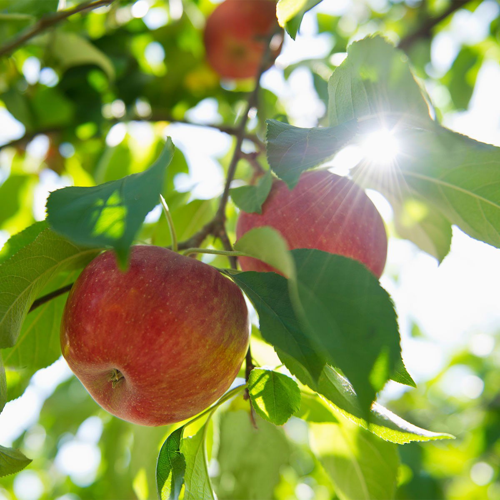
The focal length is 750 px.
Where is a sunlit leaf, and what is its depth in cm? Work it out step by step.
Position in the image: (109, 208)
Edges: (58, 232), (171, 158)
Size in pixels = sqrt((171 - 58)^2 + (232 - 158)^2) = 135 px
Real size: about 4.9 cm
Depth = focal length * real size / size in pixels = 750 * 4.9 / 135 = 27.2 cm
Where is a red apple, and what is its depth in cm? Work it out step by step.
Position in the image: (155, 335)
Edges: (63, 318), (245, 350)
Size in pixels = sqrt((245 - 63)^2 + (350 - 318)^2) = 185 px
Real size: about 8.1 cm
Depth = focal length * real size / size in pixels = 750 * 8.1 / 185 = 32.8 cm
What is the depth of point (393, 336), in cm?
26.7
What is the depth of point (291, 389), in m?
0.340
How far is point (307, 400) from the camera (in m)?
0.403
